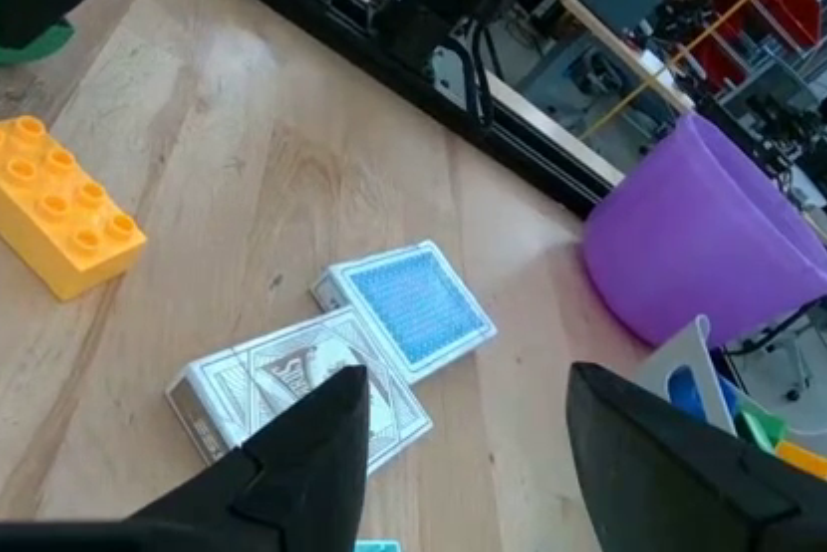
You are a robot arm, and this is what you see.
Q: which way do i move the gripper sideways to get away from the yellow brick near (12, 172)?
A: Right.
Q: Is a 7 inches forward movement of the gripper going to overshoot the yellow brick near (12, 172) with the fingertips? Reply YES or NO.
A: YES.
